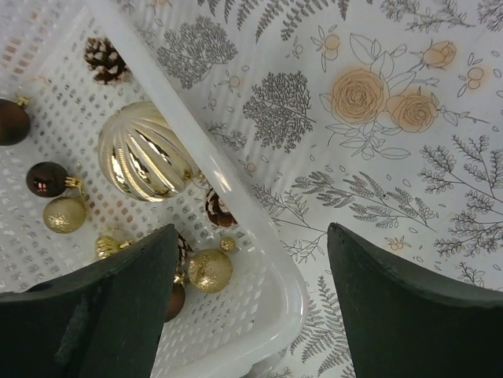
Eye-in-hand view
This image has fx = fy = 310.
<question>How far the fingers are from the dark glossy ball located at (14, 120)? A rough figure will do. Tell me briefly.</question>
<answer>It measures 30 centimeters.</answer>
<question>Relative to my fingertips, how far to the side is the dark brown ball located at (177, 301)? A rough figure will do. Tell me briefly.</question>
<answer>It comes to 7 centimeters to the left.</answer>
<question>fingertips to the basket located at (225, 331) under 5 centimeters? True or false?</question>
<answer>false</answer>
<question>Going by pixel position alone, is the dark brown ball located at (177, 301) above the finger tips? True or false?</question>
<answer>False.</answer>
